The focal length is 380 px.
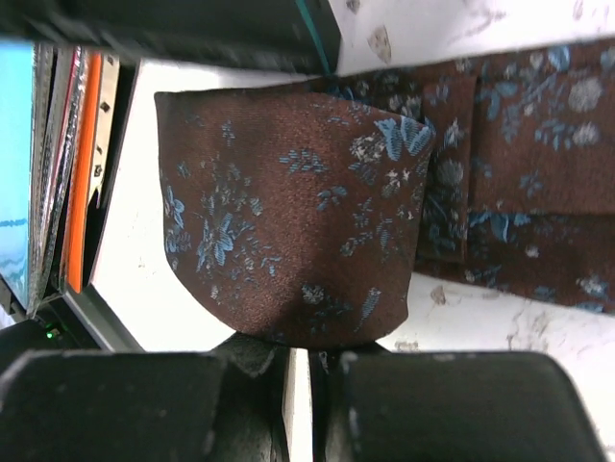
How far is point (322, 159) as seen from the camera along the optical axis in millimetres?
80

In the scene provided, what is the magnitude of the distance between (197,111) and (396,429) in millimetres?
93

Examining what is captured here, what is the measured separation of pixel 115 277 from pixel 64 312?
2.89 inches

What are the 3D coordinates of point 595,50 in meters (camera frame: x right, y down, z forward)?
(0.066, -0.041, 0.085)

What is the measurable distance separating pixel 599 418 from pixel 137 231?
8.43 inches

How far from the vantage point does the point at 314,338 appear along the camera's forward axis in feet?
0.272

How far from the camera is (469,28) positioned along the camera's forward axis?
0.338 ft

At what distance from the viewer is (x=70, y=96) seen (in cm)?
16.6

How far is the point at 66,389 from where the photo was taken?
1.26 inches

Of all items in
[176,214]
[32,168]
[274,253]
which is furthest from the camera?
[32,168]

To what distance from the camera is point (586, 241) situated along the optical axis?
0.090 meters

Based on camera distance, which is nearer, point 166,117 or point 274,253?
point 274,253

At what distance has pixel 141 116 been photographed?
186mm

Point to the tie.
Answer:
(289,213)

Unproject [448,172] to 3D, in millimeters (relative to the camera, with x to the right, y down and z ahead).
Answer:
(38, -16, 99)

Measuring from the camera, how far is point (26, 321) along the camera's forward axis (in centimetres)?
26.6

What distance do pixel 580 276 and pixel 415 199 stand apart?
0.152 feet

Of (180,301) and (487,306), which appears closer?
(487,306)
